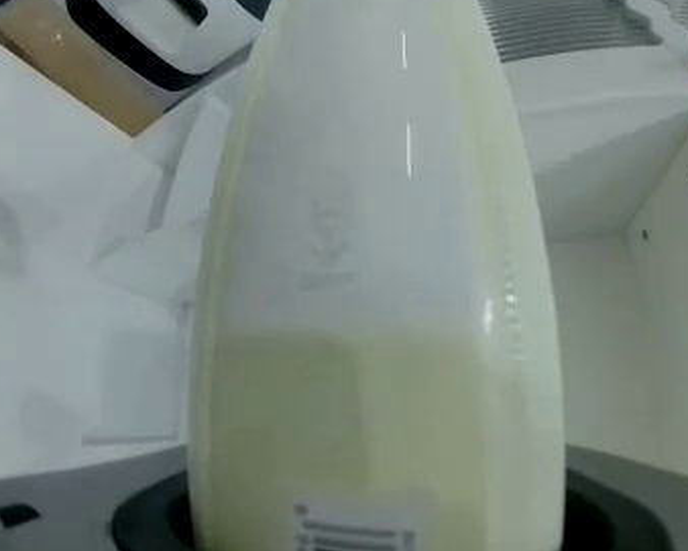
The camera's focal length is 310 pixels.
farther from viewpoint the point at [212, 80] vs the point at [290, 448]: point at [212, 80]
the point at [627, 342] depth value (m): 0.278
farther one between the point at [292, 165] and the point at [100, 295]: point at [100, 295]
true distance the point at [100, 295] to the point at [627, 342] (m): 0.818
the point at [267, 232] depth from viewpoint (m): 0.073
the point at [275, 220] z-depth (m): 0.073
